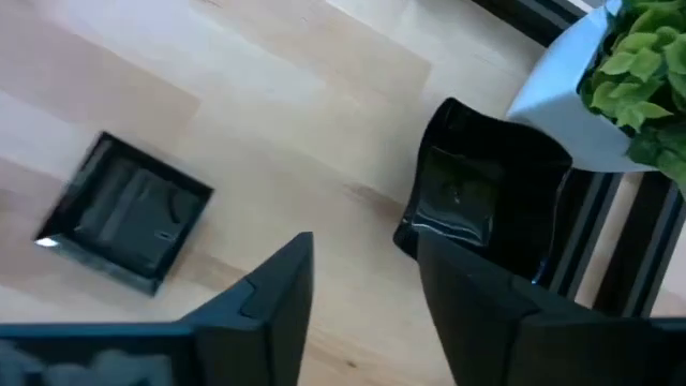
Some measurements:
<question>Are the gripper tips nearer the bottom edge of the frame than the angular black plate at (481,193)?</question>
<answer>yes</answer>
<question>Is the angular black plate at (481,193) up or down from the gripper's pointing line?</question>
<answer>down</answer>
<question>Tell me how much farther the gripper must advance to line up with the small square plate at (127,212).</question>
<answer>0.067 m</answer>
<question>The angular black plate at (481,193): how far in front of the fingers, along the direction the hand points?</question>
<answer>0.110 m</answer>
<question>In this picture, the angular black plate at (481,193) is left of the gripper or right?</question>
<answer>right</answer>
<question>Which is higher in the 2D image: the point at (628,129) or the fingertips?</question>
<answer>the point at (628,129)</answer>
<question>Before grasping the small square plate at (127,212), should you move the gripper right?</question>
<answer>no</answer>
